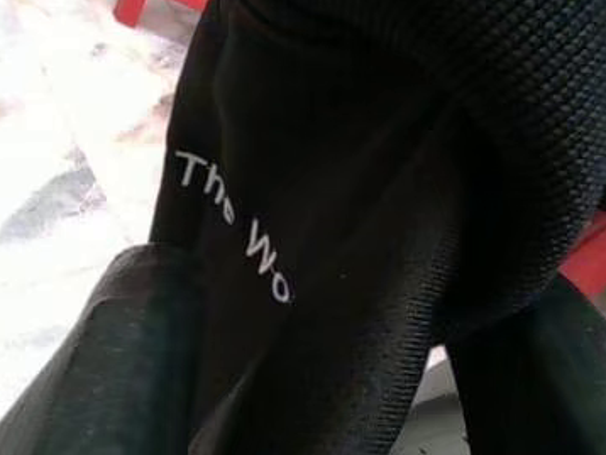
Query: How much distance separates the camera from pixel (26, 198)?
Result: It's roughly 96.8 cm from the lens.
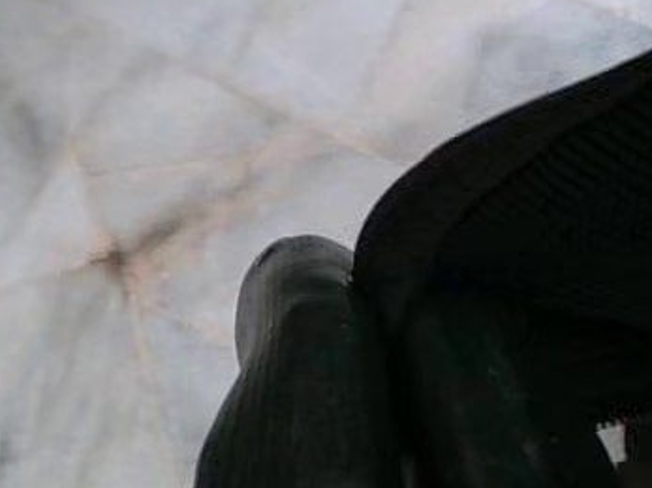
Query: How much distance separates the camera from pixel (455, 310)?
Result: It's roughly 7.0 cm from the lens.
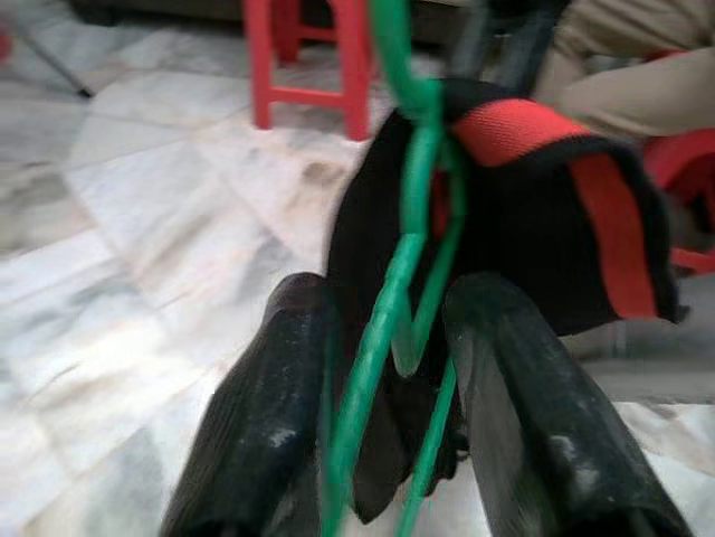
Query: How much distance separates the camera from pixel (158, 495)?
Result: It's roughly 77.1 cm from the lens.
